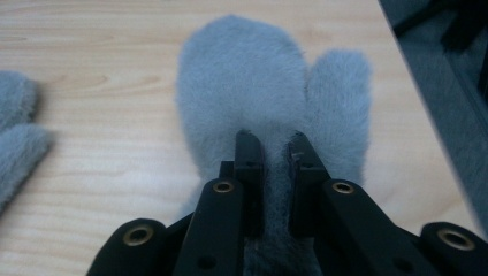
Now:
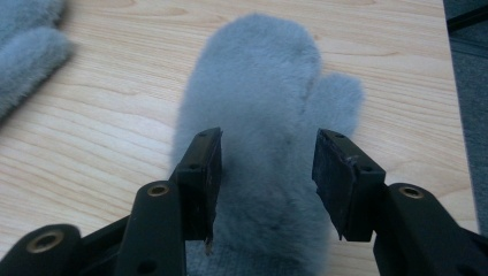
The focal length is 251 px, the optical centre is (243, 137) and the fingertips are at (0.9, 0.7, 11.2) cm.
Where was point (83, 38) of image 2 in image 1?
[61, 124]
